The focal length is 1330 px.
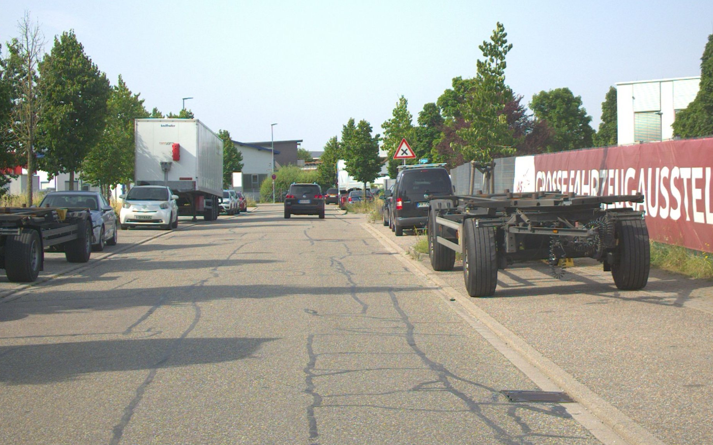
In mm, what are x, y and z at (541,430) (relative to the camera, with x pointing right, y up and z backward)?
(1212, -1354, -8719)

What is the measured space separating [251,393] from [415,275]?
495 inches

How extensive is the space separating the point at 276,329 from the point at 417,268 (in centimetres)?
983

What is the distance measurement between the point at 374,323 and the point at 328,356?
9.09ft

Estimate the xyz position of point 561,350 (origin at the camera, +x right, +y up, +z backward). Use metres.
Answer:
(1.90, -1.18, -12.38)

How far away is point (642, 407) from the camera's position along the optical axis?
30.4ft

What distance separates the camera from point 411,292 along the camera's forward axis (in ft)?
63.7

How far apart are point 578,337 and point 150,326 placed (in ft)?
15.9

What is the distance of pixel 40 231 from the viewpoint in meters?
22.2

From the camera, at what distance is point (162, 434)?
844cm

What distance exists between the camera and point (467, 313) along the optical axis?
16.2 metres

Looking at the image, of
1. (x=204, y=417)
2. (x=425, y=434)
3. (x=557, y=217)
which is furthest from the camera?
(x=557, y=217)

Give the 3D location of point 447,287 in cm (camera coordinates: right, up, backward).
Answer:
(137, -98, -2007)

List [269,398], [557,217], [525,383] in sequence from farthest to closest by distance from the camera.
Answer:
[557,217] → [525,383] → [269,398]

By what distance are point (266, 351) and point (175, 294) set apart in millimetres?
6745

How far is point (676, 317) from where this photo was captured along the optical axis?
14.5 meters

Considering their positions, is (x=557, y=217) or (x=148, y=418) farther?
(x=557, y=217)

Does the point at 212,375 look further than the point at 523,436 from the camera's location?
Yes

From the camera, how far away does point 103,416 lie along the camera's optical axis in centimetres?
910

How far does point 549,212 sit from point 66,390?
8.56m

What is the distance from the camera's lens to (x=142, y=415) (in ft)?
29.8

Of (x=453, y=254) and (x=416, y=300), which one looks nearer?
(x=416, y=300)

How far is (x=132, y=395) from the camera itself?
10.0m
